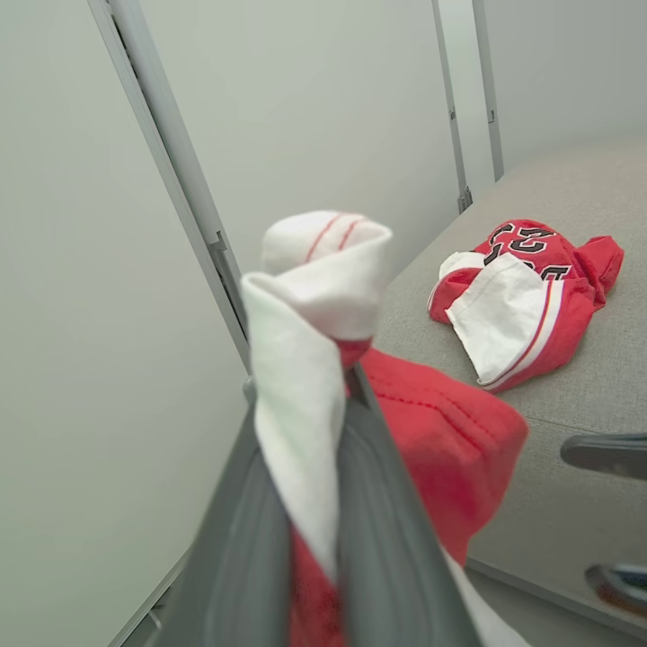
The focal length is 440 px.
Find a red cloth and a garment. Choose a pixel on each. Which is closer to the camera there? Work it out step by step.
Red cloth: at (457, 429), depth ≈ 10.2 cm
Garment: at (522, 288), depth ≈ 44.6 cm
Compare the depths: 10.2 < 44.6
Closer to the camera: red cloth
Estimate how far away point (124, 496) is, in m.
0.63
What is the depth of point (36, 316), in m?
0.53
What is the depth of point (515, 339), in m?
0.42
